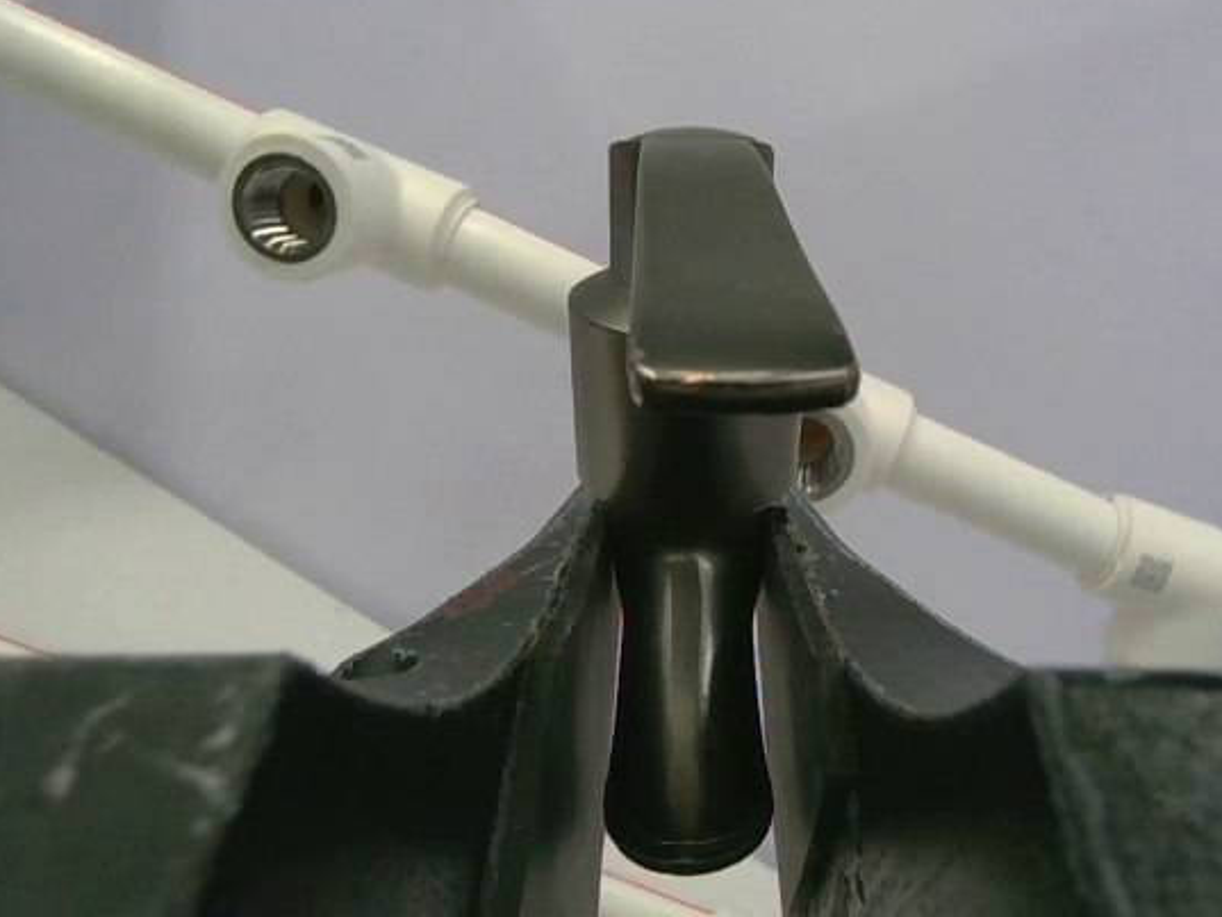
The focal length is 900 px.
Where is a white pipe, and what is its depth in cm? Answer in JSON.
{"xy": [42, 53], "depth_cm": 23.9}
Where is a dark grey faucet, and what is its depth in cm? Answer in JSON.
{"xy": [708, 337], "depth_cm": 8.7}
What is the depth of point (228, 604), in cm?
66.1
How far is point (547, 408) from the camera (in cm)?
67.9
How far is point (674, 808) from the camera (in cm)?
10.5
